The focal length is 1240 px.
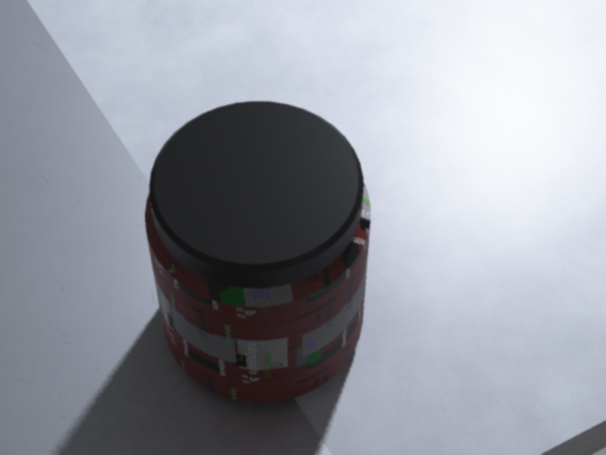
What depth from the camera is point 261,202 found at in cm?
45.6

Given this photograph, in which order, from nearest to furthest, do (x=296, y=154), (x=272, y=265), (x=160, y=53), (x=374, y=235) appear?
(x=272, y=265) → (x=296, y=154) → (x=374, y=235) → (x=160, y=53)

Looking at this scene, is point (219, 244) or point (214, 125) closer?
point (219, 244)

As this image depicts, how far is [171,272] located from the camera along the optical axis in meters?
0.461

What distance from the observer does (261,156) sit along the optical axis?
18.43 inches

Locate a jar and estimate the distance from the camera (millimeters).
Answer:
[259,249], 444 millimeters

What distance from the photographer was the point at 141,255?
1.852 ft

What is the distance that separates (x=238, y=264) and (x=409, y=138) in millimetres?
189

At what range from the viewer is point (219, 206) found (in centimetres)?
45.5

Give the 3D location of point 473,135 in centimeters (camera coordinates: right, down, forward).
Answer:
(8.3, -4.5, 60.6)

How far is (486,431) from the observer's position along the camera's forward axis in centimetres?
51.4

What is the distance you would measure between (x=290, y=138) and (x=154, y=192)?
0.056 m

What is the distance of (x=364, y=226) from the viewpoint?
472mm

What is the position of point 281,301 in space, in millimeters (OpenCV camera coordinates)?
(-8, 27, 454)

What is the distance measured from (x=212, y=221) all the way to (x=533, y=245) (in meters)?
0.182

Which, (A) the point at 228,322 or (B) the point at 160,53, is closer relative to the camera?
(A) the point at 228,322

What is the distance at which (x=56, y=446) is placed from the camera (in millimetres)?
510

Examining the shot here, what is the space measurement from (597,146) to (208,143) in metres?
0.221
